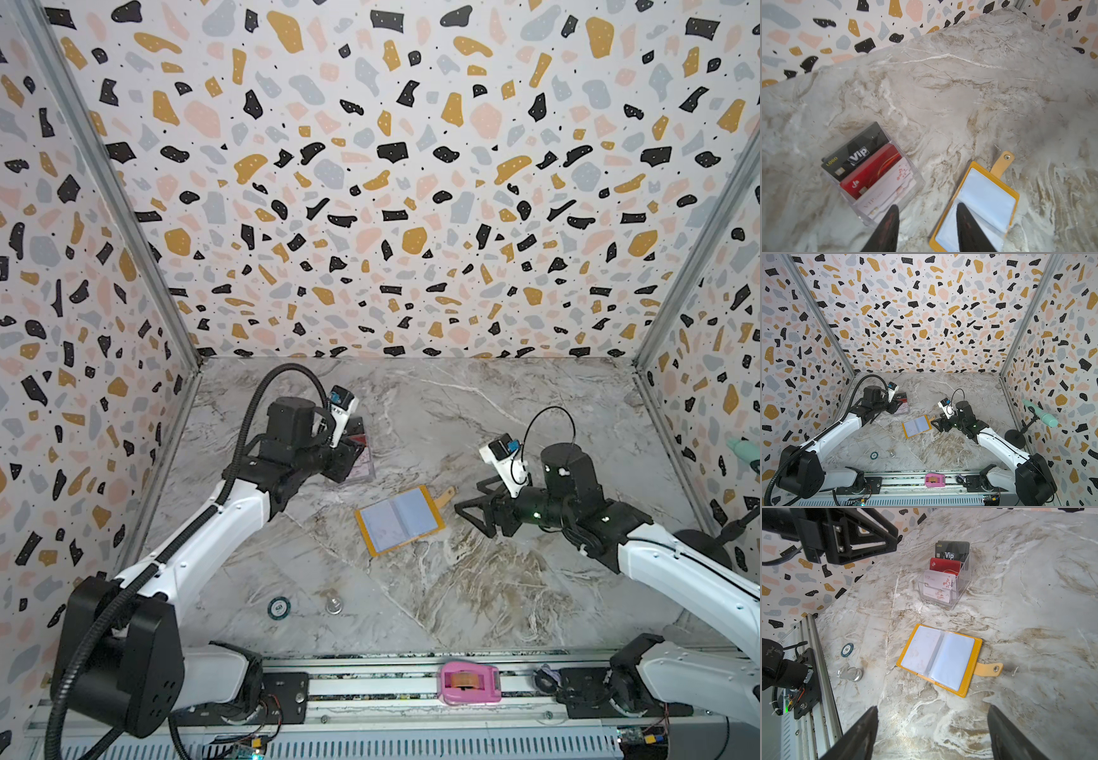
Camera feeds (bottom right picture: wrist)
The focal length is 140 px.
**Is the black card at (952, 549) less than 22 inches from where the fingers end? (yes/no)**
Yes.

